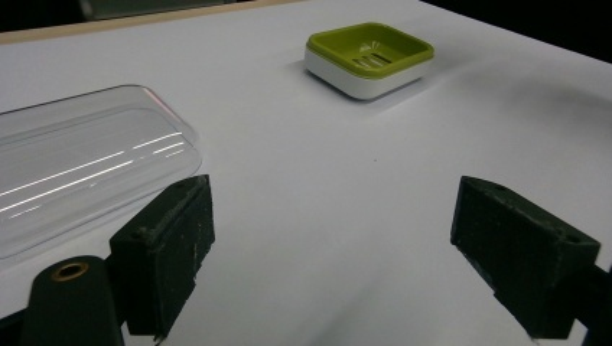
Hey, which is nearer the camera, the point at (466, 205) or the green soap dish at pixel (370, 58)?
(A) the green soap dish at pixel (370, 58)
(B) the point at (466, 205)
B
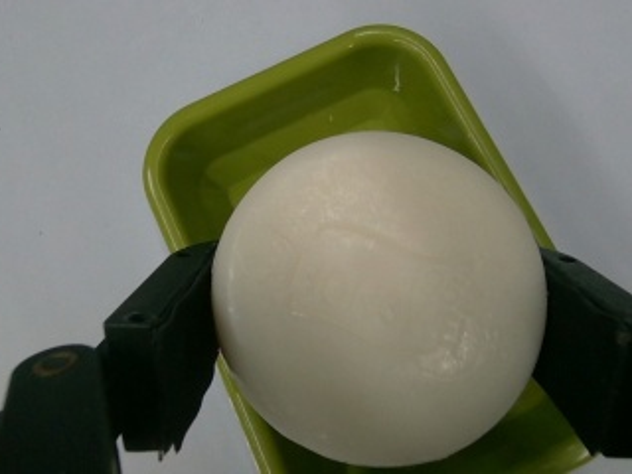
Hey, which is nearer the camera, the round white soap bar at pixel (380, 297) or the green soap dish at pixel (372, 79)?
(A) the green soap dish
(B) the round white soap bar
B
